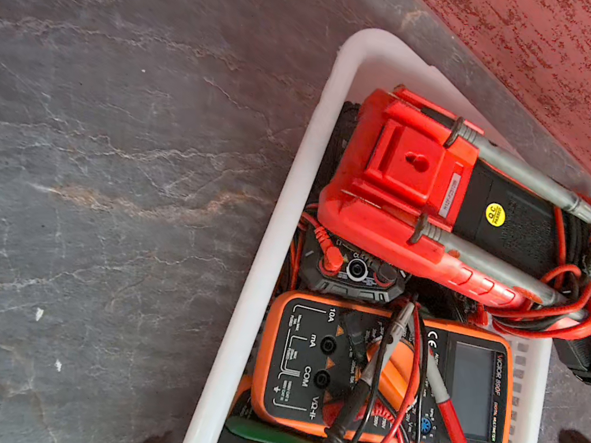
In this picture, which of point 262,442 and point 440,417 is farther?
point 440,417

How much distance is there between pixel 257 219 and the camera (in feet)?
0.991

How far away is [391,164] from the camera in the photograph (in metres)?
0.184

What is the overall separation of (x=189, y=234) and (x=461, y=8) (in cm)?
37.6

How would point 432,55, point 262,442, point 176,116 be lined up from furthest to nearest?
1. point 432,55
2. point 176,116
3. point 262,442

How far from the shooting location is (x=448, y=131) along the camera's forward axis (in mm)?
192

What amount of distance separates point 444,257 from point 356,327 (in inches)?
3.11

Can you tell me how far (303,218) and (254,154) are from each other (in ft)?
0.284

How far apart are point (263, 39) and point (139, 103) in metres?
0.106

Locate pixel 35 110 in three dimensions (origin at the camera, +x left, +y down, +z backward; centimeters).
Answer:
(14.2, -5.8, -25.0)

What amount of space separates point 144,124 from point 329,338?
0.572 ft

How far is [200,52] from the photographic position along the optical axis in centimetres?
29.4

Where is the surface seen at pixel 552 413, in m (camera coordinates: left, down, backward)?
(-0.343, 0.241, -0.464)

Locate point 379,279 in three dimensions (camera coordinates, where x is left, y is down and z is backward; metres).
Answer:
(-0.053, 0.034, -0.235)

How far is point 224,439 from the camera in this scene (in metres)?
0.208

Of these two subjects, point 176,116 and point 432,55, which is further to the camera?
point 432,55

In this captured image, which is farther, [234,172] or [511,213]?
[234,172]

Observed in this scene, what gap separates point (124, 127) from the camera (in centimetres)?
26.9

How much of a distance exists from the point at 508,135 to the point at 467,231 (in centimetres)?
33.9

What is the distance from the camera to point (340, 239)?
22.7 cm

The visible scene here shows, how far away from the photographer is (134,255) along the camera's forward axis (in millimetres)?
264

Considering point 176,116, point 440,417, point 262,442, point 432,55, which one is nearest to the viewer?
point 262,442

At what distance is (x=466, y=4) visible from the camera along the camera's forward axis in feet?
1.362
